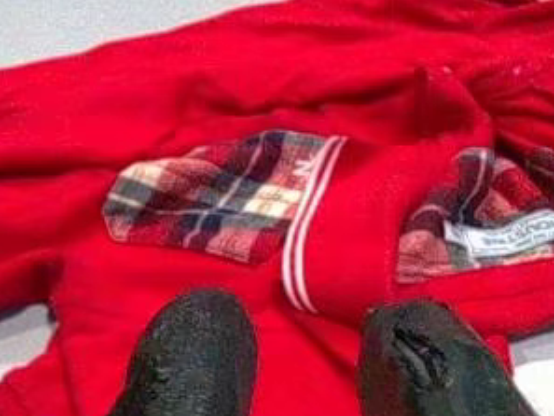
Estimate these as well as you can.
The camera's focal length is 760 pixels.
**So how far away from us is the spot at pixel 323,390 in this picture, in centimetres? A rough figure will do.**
24 cm.

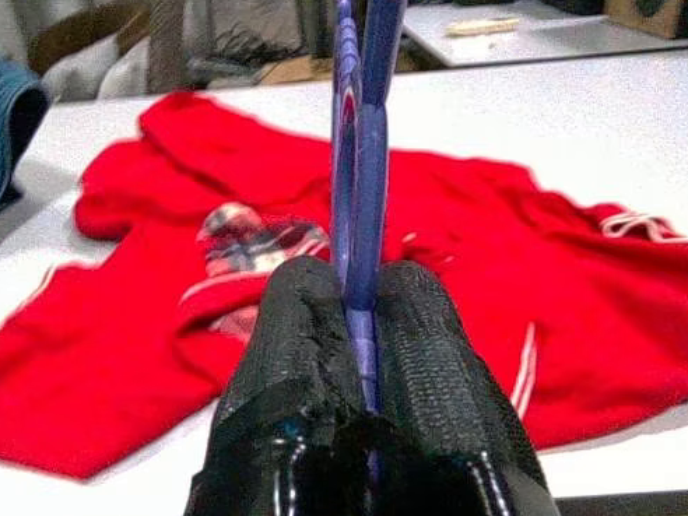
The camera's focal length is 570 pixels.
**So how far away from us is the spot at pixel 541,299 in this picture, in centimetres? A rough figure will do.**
31 cm.

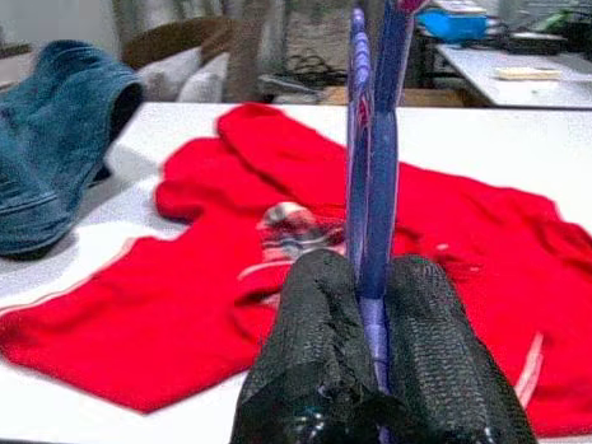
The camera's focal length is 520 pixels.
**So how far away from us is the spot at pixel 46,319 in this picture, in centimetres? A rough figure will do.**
32 cm.

